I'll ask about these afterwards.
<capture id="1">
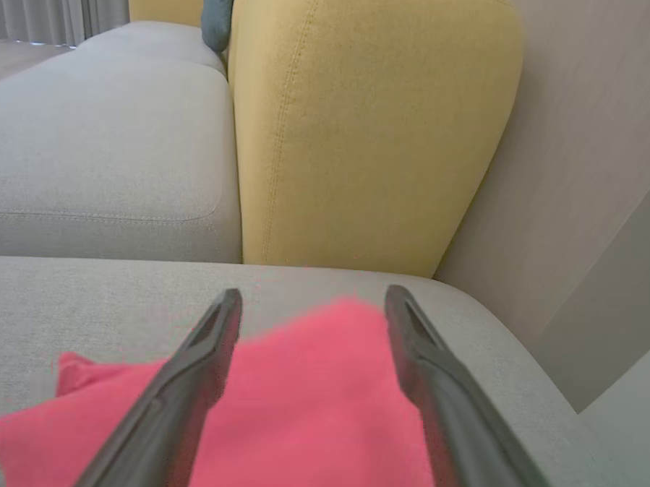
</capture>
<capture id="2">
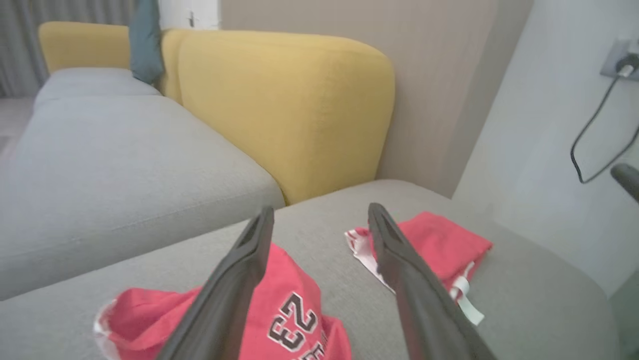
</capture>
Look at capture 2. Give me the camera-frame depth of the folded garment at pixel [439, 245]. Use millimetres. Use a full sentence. From the lens, the folded garment at pixel [439, 245] is about 362 millimetres away.
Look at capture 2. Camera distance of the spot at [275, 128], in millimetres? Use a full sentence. The spot at [275, 128] is at a depth of 657 millimetres.
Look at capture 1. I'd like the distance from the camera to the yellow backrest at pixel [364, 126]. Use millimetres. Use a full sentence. The yellow backrest at pixel [364, 126] appears at a camera distance of 407 millimetres.
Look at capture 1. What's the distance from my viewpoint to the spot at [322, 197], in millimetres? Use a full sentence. The distance between the camera and the spot at [322, 197] comes out to 449 millimetres.
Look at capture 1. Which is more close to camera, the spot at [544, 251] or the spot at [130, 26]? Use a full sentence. Between the spot at [130, 26] and the spot at [544, 251], the nearer to the camera turns out to be the spot at [544, 251].
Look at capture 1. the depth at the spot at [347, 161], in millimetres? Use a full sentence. The range from the camera to the spot at [347, 161] is 427 millimetres.
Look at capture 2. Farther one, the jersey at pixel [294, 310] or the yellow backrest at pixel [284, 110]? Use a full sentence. Of the pair the jersey at pixel [294, 310] and the yellow backrest at pixel [284, 110], the one farther out is the yellow backrest.
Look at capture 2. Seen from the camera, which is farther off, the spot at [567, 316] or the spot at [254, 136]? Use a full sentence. Comparing the spot at [567, 316] with the spot at [254, 136], the object at greater depth is the spot at [254, 136].
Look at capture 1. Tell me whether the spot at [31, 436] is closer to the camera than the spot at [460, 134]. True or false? True.
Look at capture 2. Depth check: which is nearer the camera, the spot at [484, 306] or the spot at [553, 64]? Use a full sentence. Measured from the camera, the closer of the spot at [484, 306] and the spot at [553, 64] is the spot at [484, 306].
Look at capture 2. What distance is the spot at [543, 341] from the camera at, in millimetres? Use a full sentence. The z-distance from the camera to the spot at [543, 341] is 279 millimetres.
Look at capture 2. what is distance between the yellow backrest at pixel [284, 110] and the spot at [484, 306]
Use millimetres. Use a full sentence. The distance from the yellow backrest at pixel [284, 110] to the spot at [484, 306] is 552 millimetres.
